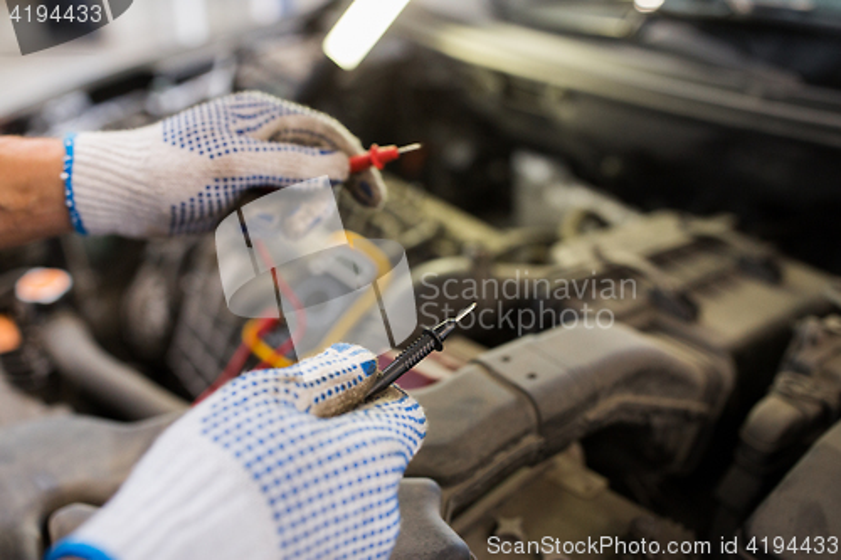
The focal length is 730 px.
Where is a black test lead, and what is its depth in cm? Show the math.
Pixel: (417, 350)
Endpoints: (367, 396), (475, 303)
Span in the image = √((475 - 367)² + (396 - 303)²) = 143 px
Real span ≈ 7.1 cm
Distance = focal length × real span / span in the image = 730 × 7.1 / 143 = 36.2 cm
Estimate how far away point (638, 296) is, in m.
0.613
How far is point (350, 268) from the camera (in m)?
0.580
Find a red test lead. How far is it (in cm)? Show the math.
Pixel: (379, 157)
Endpoints: (350, 165), (419, 145)
Span in the image = √((419 - 350)² + (165 - 145)²) = 72 px
Real span ≈ 4.7 cm
Distance = focal length × real span / span in the image = 730 × 4.7 / 72 = 47.7 cm
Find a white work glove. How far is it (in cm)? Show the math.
Pixel: (204, 163)
Endpoints: (66, 190), (355, 140)
Span in the image = √((355 - 66)² + (190 - 140)²) = 293 px
Real span ≈ 18.9 cm
Distance = focal length × real span / span in the image = 730 × 18.9 / 293 = 47.1 cm
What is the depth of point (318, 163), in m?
0.460
